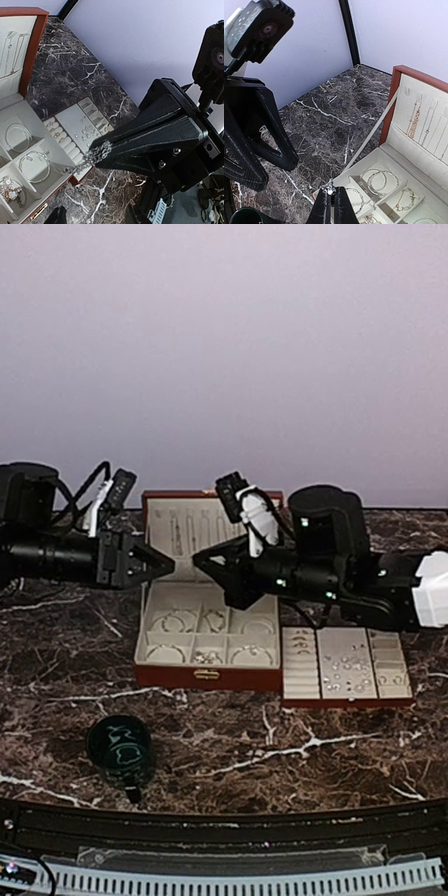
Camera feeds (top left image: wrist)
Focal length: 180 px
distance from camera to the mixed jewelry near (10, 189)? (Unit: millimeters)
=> Around 256 millimeters.
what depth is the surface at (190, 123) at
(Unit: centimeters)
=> The depth is 13.2 centimeters.
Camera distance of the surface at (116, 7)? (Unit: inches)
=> It's 26.7 inches away.
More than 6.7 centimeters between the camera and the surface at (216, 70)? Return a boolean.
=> True
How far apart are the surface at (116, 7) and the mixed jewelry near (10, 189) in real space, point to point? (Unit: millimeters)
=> I'd say 742 millimeters.
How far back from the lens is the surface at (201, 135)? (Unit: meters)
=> That's 0.128 meters.
